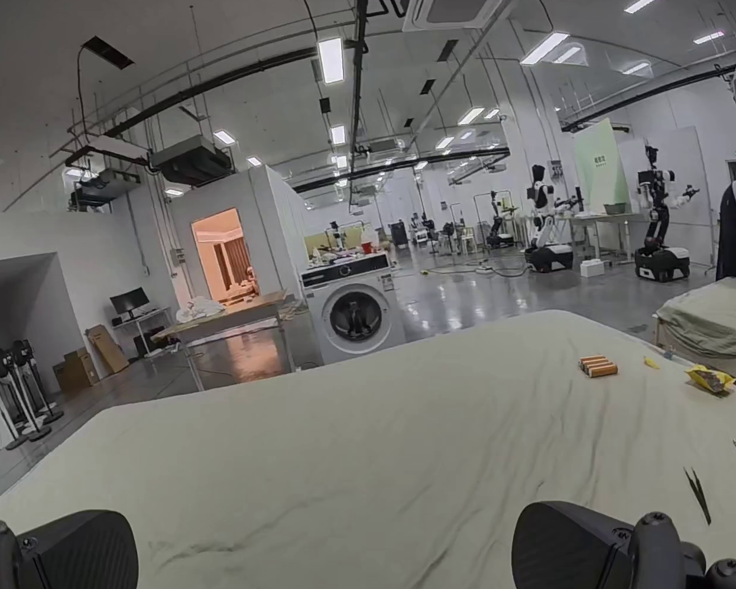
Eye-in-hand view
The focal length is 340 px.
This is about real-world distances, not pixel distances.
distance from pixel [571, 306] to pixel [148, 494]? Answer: 137.6 inches.
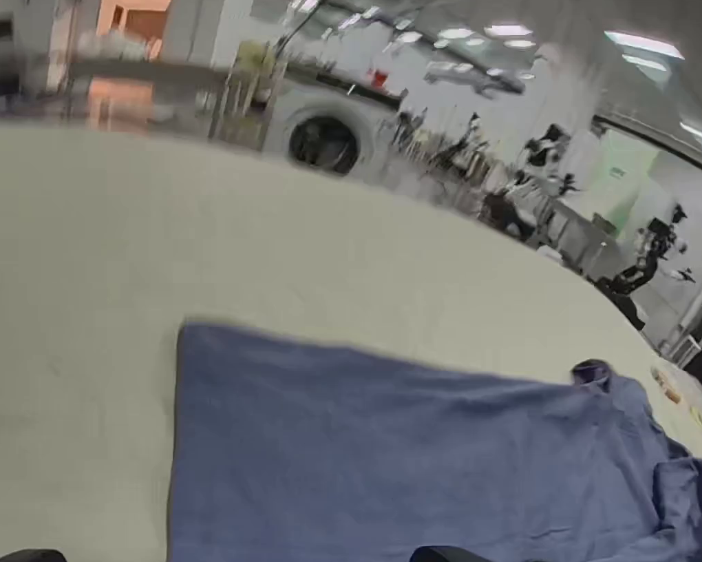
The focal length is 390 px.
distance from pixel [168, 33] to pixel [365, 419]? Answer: 272.0 inches.
